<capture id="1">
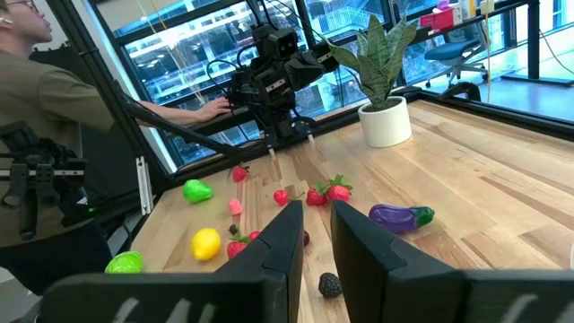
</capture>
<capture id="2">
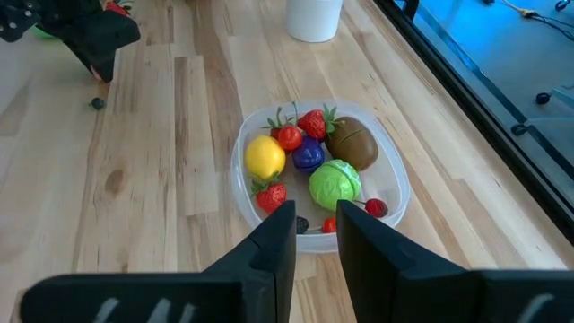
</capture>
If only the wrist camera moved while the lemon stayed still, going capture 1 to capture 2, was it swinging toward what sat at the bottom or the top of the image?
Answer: the bottom
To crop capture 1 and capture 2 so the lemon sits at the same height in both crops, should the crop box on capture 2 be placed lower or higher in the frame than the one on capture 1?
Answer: higher
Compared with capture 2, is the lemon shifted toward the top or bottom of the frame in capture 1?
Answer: bottom
